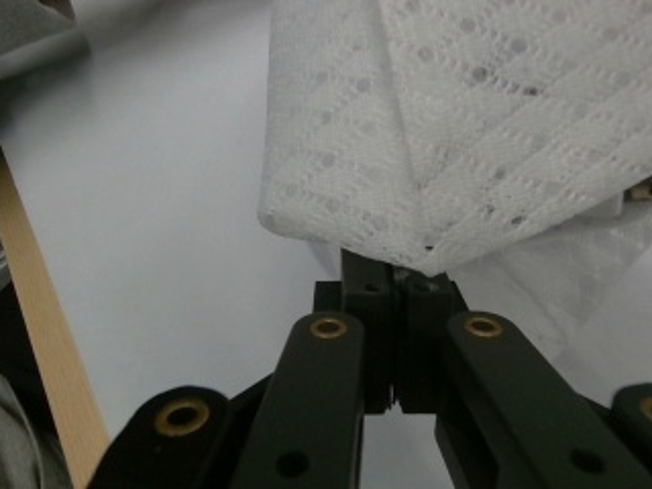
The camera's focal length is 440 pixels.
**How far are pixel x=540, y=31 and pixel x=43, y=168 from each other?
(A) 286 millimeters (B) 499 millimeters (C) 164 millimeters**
(A)

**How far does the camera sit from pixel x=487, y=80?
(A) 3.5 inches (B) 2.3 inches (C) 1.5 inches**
(A)

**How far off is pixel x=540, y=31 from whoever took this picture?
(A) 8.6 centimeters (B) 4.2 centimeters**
(A)

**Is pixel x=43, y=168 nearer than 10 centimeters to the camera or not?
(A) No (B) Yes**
(A)

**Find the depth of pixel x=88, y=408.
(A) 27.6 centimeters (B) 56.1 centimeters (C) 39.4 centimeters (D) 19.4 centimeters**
(D)

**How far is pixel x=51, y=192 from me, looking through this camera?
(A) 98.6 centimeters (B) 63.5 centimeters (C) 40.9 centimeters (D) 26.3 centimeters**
(D)

